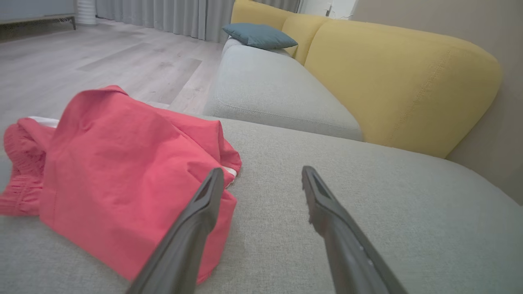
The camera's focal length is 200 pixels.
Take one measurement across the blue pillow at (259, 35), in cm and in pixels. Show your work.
Actual span ≈ 62.9 cm
Edges: (223, 27), (297, 44)
Span in the image = √((297 - 223)² + (44 - 27)²) = 76 px
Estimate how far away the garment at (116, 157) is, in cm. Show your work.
Actual span ≈ 17.0 cm
Edges: (48, 225), (165, 109)
Span in the image = √((165 - 48)² + (225 - 109)²) = 165 px
Distance = focal length · actual span / span in the image = 200 · 17.0 / 165 = 20.6 cm
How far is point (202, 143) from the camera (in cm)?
24.5
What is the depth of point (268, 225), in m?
0.240
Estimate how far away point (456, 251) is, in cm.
27.1
